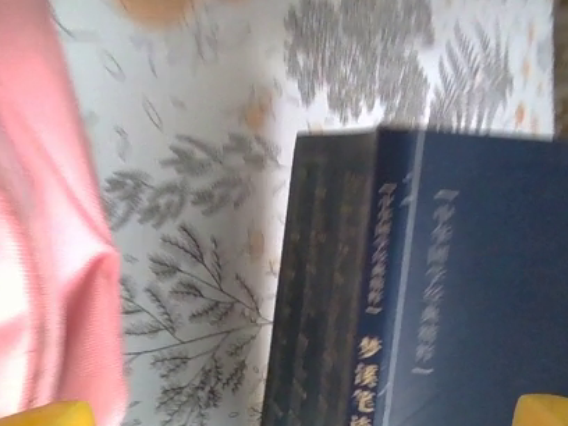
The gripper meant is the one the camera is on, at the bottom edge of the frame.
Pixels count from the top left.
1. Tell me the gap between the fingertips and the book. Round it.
7 centimeters
